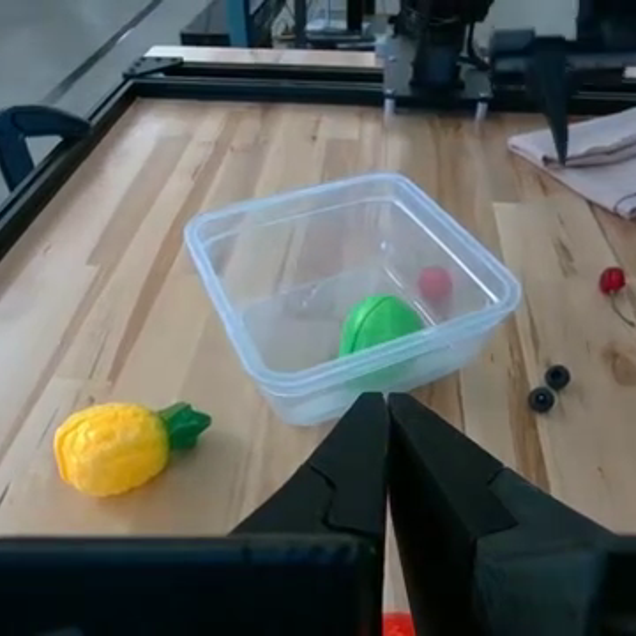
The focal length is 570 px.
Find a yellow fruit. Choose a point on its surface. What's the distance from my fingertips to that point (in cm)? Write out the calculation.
Where the fingertips would meet: at (396, 423), depth ≈ 11.0 cm
Yellow fruit: at (117, 439), depth ≈ 29.0 cm
Forward = object depth − fingertip depth = 29.0 − 11.0 = 18.0 cm
Right of the fingertips ≈ -12.5 cm
Down from the fingertips ≈ 4.0 cm
Straight-line distance = √(forward² + right² + down²) = √(18.0² + (-12.5)² + 4.0²) = 22.3 cm
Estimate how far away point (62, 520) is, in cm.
29.8
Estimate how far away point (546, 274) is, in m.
0.449
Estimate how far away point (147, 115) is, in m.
0.663
